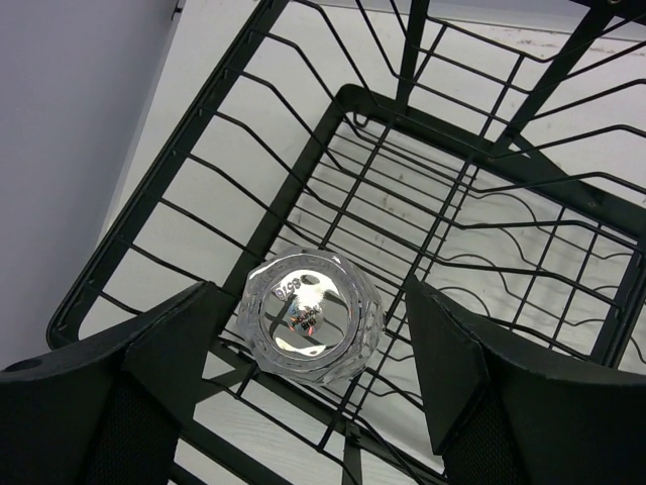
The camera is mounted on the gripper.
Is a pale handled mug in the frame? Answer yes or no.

no

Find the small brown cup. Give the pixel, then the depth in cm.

small brown cup not found

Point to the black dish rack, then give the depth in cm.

(252,243), 36.1 cm

